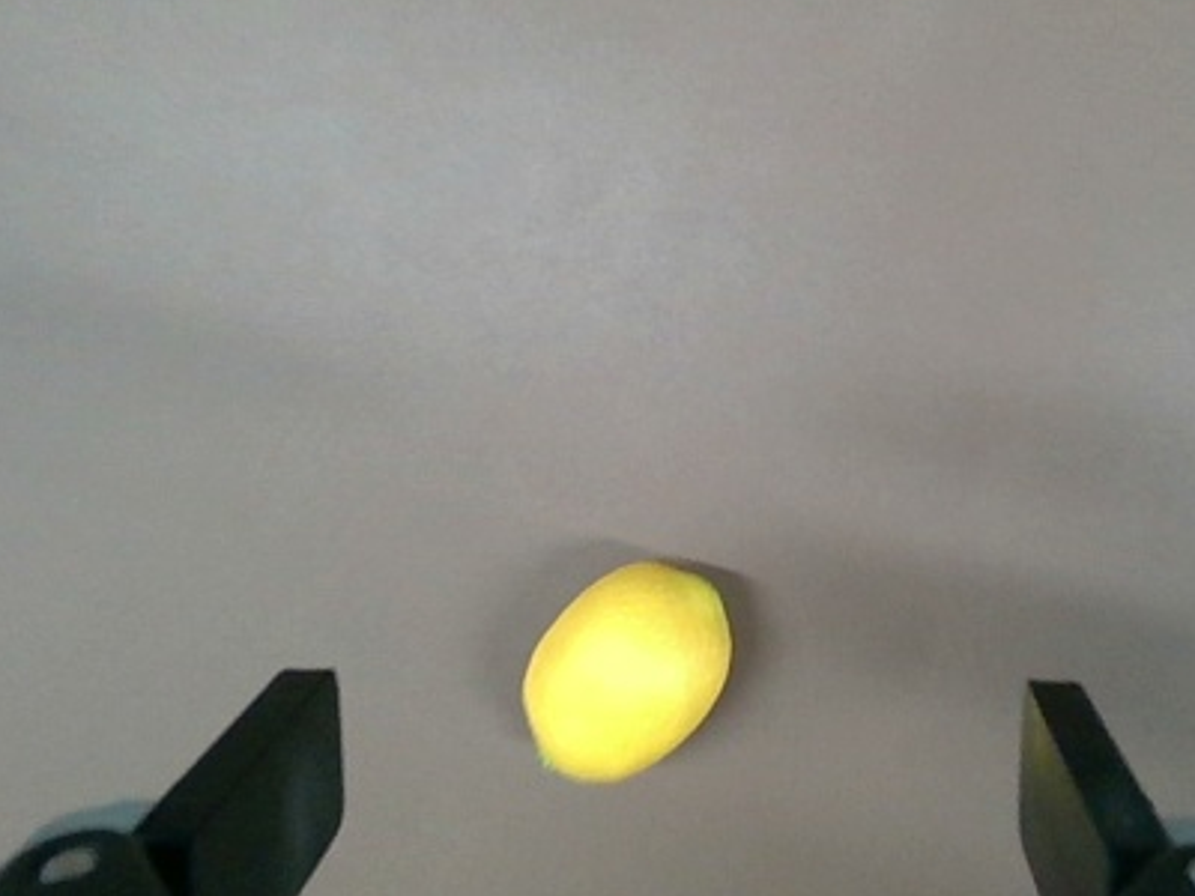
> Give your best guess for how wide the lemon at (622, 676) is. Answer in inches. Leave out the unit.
3.4
